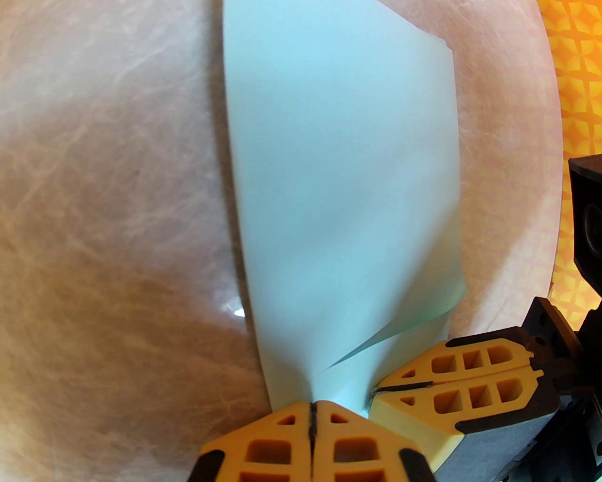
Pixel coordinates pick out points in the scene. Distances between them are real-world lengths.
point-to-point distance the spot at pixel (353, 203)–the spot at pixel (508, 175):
13.8 cm.
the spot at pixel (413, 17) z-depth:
8.0 cm.
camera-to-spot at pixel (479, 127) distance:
12.0 cm.
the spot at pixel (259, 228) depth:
6.7 cm.
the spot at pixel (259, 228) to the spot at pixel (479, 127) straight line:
11.8 cm.
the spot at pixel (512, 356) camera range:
9.5 cm.
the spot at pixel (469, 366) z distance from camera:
10.8 cm.
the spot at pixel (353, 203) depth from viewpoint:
8.1 cm.
